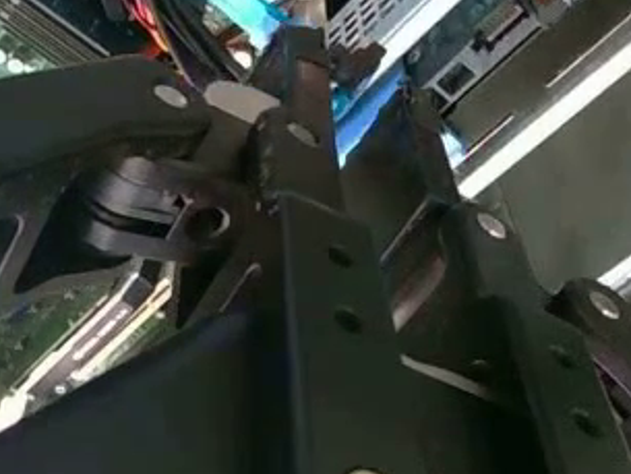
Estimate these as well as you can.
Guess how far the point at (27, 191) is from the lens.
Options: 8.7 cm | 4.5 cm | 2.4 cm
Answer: 8.7 cm
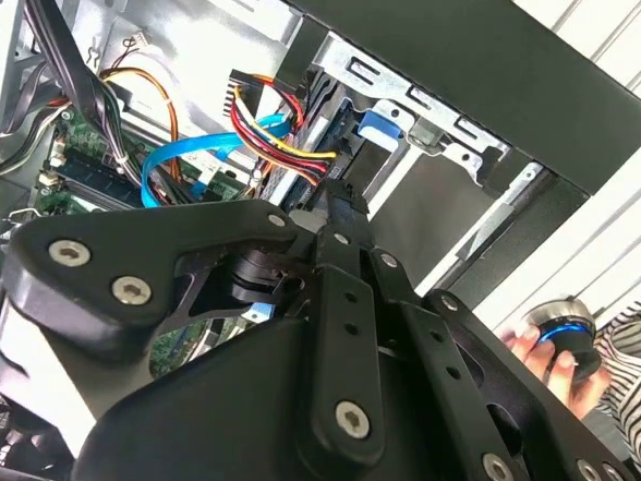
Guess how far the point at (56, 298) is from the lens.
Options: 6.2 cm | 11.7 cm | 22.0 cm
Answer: 6.2 cm
